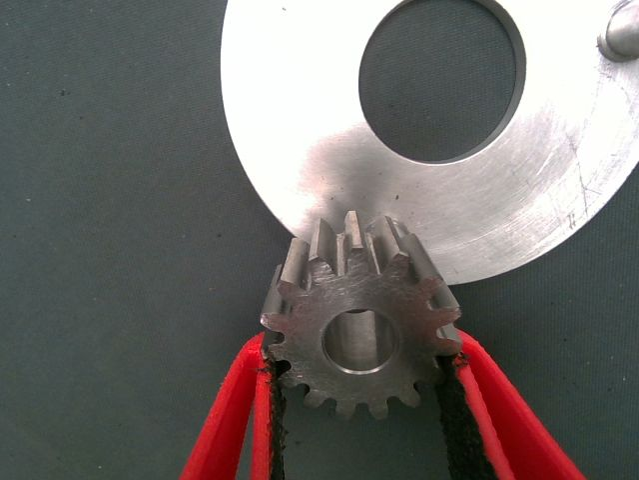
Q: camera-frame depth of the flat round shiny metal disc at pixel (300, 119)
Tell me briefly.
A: Close to 0.12 meters.
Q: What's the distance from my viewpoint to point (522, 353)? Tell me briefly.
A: The depth is 0.15 meters.
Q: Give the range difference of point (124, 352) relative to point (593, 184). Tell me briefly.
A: The gap is 0.04 meters.
